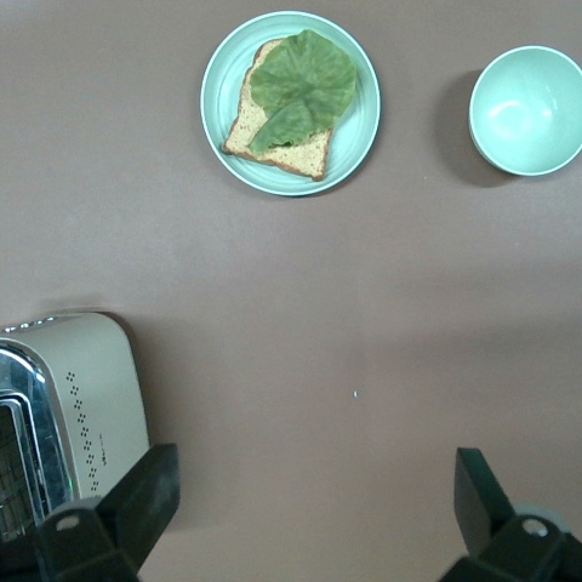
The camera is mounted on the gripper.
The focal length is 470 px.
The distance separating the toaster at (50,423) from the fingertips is 0.337m.
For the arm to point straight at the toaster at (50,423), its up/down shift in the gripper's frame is 0.066m down.
